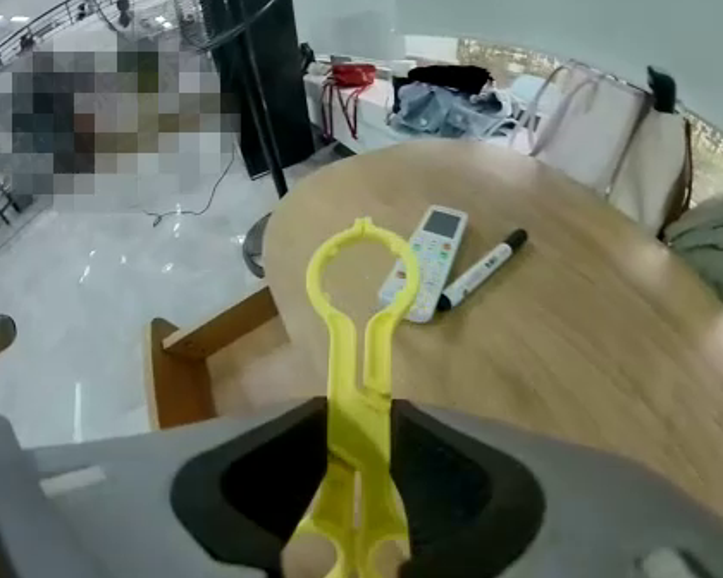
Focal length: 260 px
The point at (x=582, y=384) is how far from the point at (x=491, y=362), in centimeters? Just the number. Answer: 8.1
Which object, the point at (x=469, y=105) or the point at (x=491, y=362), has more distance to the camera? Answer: point at (x=469, y=105)
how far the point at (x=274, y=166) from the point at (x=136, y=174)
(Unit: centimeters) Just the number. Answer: 186.4
